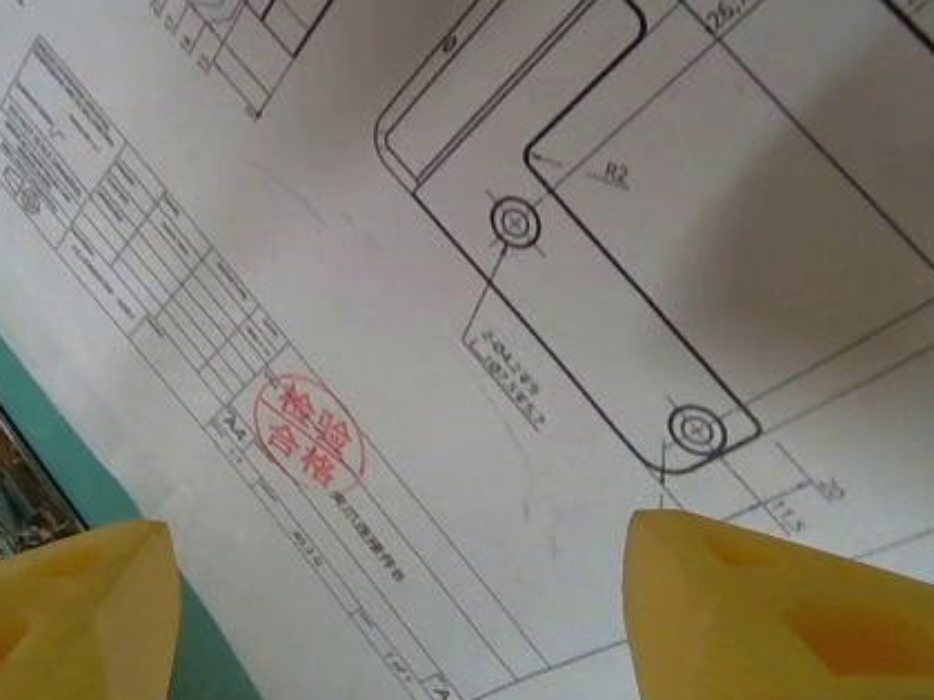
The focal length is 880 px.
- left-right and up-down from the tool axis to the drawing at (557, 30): right: 2.0 cm and up: 4.7 cm
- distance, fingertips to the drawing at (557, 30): 6.4 cm
